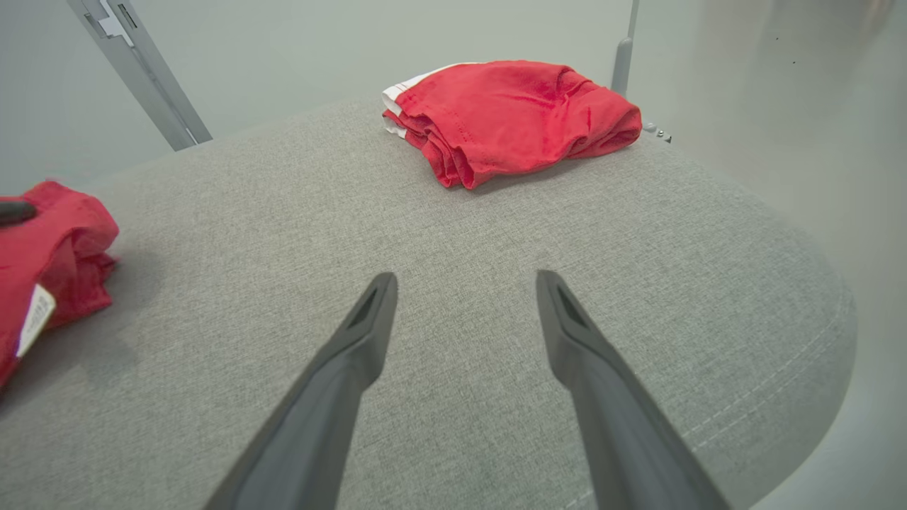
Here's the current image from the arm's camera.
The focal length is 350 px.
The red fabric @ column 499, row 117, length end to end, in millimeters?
Around 164 millimeters, longest side.
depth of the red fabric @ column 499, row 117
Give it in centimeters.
It's about 25.0 centimeters away.
